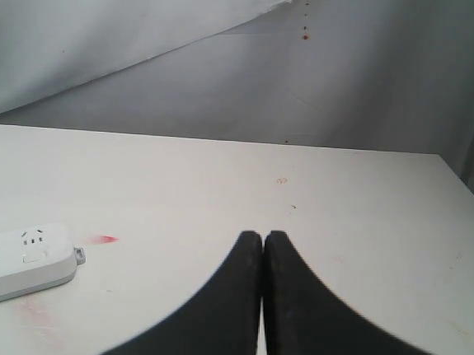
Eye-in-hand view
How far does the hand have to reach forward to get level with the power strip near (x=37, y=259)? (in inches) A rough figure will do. It's 8 in.
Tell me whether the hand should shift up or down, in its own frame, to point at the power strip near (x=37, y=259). Go down.
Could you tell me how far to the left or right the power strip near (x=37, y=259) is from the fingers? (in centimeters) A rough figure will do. Best guess: 19 cm to the left.
